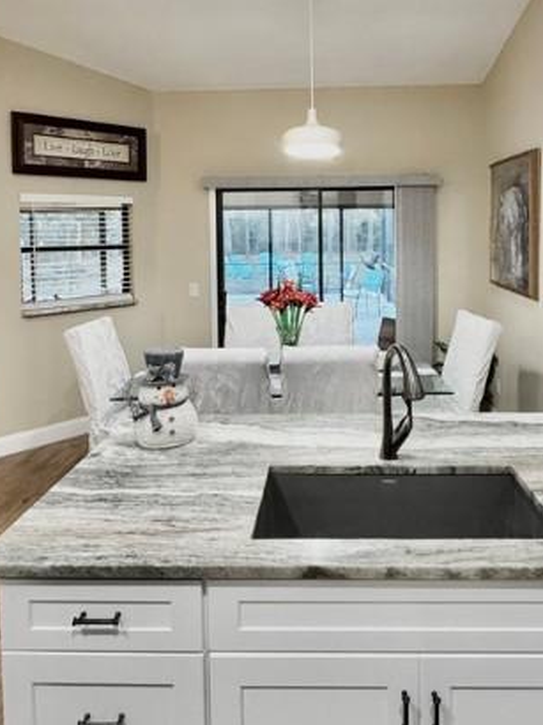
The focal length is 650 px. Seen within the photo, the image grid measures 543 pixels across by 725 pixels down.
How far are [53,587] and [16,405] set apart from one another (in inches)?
140

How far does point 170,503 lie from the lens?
5.60 feet

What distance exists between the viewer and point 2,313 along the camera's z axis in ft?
15.1

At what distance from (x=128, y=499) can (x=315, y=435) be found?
0.65 metres

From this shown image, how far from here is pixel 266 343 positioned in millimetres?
4770

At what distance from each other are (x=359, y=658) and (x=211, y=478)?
0.59 m

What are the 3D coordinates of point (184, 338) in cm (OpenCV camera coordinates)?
(-76, -25, 595)

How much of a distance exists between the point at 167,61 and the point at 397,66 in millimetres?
1830

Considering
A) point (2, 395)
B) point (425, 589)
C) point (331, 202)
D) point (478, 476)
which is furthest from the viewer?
point (331, 202)

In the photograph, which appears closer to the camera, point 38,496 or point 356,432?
point 356,432

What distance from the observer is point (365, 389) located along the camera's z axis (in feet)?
11.4

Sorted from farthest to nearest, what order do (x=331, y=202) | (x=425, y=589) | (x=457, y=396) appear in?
1. (x=331, y=202)
2. (x=457, y=396)
3. (x=425, y=589)

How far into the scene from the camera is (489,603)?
142 centimetres

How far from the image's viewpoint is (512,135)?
4.27m

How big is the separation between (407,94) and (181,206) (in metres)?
2.23

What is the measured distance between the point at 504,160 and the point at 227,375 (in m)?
2.64

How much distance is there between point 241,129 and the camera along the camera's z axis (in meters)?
5.52

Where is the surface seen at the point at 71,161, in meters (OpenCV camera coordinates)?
(-1.51, -1.54, 4.87)

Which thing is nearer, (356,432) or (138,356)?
(356,432)

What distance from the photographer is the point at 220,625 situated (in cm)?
148

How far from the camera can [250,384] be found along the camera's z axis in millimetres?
3466

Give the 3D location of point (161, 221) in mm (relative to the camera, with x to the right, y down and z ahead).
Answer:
(-972, -1277, 5769)
